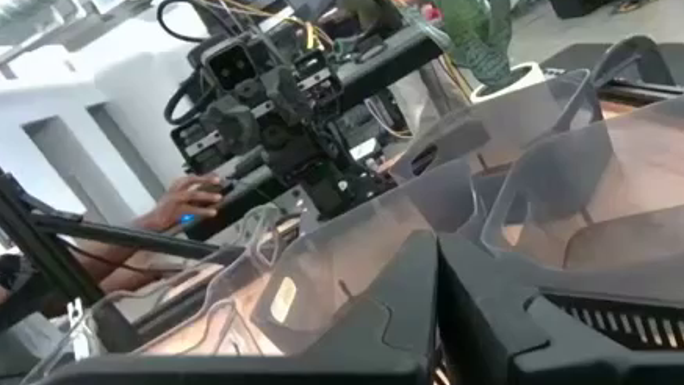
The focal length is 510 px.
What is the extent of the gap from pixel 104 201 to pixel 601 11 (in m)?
4.82

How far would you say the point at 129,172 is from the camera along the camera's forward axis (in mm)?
5107

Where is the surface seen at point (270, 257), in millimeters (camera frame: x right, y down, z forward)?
(-100, 92, 745)

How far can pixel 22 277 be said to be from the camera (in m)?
0.87

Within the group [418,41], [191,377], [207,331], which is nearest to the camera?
[191,377]

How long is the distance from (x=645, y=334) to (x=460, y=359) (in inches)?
7.91

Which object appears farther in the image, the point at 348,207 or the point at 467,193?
the point at 348,207

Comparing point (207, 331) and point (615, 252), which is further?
point (207, 331)

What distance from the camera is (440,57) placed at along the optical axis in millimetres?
1048

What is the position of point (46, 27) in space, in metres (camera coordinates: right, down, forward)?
(-2.489, -1.405, 4.431)

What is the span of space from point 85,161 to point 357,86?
4.56 m

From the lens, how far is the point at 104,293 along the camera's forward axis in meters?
0.76

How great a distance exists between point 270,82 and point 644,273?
0.40 metres

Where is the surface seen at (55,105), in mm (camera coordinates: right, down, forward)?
(-2592, -801, 4815)

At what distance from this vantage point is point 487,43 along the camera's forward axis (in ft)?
1.92

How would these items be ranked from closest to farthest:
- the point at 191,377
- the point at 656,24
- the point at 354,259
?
1. the point at 191,377
2. the point at 354,259
3. the point at 656,24

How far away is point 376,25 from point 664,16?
2.83m

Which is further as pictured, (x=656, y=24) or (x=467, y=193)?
(x=656, y=24)

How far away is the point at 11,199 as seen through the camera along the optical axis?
0.70 meters

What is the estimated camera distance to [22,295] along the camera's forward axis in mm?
856

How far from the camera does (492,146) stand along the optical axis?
1.984 ft

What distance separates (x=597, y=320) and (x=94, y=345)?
65.1 centimetres

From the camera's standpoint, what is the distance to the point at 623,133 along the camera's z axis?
35.0cm
